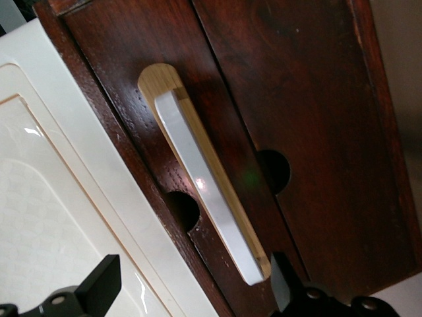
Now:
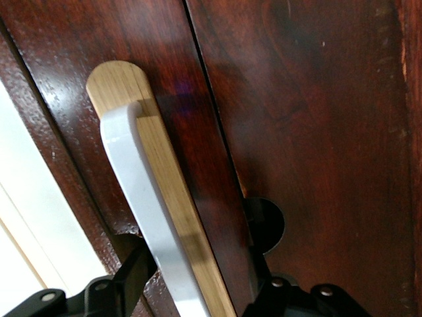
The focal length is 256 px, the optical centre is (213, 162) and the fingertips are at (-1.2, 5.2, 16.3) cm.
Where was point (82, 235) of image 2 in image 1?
[140, 193]
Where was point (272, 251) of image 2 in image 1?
[284, 192]
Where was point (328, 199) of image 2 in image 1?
[320, 144]
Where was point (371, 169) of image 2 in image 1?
[348, 117]
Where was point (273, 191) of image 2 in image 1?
[278, 143]
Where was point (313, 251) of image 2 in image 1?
[315, 187]
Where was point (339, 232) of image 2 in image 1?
[333, 170]
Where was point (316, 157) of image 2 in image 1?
[305, 113]
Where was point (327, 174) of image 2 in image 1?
[316, 125]
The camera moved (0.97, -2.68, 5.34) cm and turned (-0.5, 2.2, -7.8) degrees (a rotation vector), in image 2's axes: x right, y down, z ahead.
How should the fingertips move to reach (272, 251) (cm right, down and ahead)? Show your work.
Match in image 1: (284, 192)
Lens distortion: small
With the camera's turn undone = (284, 192) rotated by (0.5, -2.2, 7.8) degrees = (269, 198)
Disparity in y = 198 - 251 = -53 px
Pixels from centre = 198 - 162 = 36 px
Depth = (focal length * move down - pixels from centre * move ahead) / disparity = (256 * (-2.68) - 36 * 5.34) / (-53) = (-686.08 - 192.24) / (-53) = -878.32 / (-53) = 16.6 cm
Right of the camera = (x - centre x) * depth / focal length = (272 - 213) * 16.6 / 256 = 3.8 cm
Down from the camera = (y - centre y) * depth / focal length = (251 - 162) * 16.6 / 256 = 5.8 cm
From the fingertips = (right, down, depth) - fingertips = (3.8, 5.8, 16.6) - (-1.2, 5.2, 16.3) = (5.0, 0.6, 0.3) cm
Would the fingertips close on that exact spot? no
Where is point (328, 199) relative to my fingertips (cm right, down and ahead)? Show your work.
Match in image 1: (320, 144)
Lens distortion: small
With the camera's turn undone = (320, 144) rotated by (0.5, -2.2, 7.8) degrees = (310, 156)
Disparity in y = 156 - 199 = -43 px
Pixels from centre = 156 - 162 = -6 px
Depth = (focal length * move down - pixels from centre * move ahead) / disparity = (256 * (-2.68) - (-6) * 5.34) / (-43) = (-686.08 - (-32.04)) / (-43) = -654.04 / (-43) = 15.2 cm
Right of the camera = (x - centre x) * depth / focal length = (328 - 213) * 15.2 / 256 = 6.8 cm
Down from the camera = (y - centre y) * depth / focal length = (199 - 162) * 15.2 / 256 = 2.2 cm
From the fingertips = (right, down, depth) - fingertips = (6.8, 2.2, 15.2) - (-1.2, 5.2, 16.3) = (8.0, -3.0, -1.1) cm
Would the fingertips close on that exact spot? no
